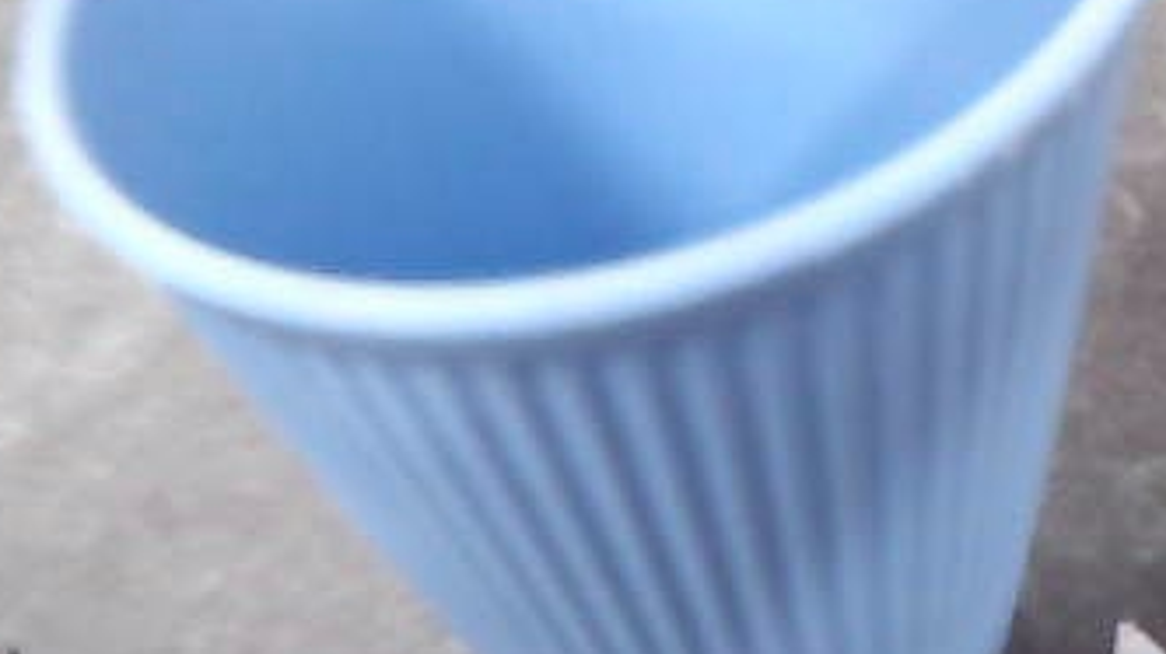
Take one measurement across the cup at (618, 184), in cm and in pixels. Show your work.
Physical size ≈ 7.7 cm
Edge pixels: (21, 45), (1081, 293)
Apparent size = √((1081 - 21)² + (293 - 45)²) = 1089 px
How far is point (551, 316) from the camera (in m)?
0.09
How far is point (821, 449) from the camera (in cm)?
10.3
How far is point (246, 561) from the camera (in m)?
0.22
